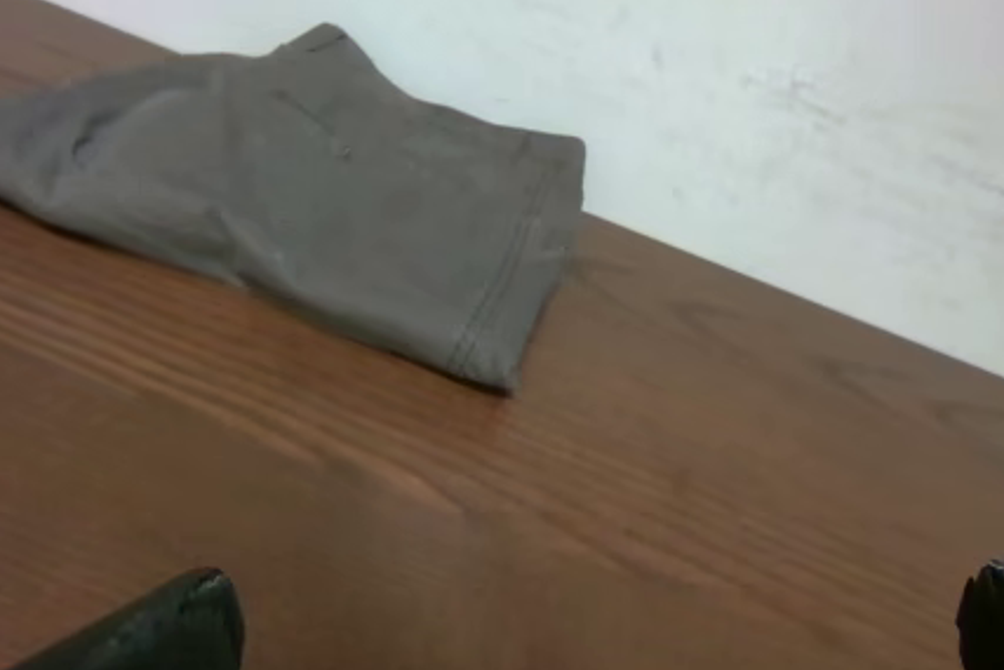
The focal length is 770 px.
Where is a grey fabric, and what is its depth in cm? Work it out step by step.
Position in the image: (259, 170)
Opposite edges: (79, 82), (563, 265)
Size in the image = √((563 − 79)² + (265 − 82)²) = 517 px
Real size ≈ 28.3 cm
Distance from the camera = focal length × real size / size in the image = 770 × 28.3 / 517 = 42.1 cm
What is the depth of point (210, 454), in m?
0.29
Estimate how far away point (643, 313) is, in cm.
50.4
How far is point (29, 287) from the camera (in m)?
0.33
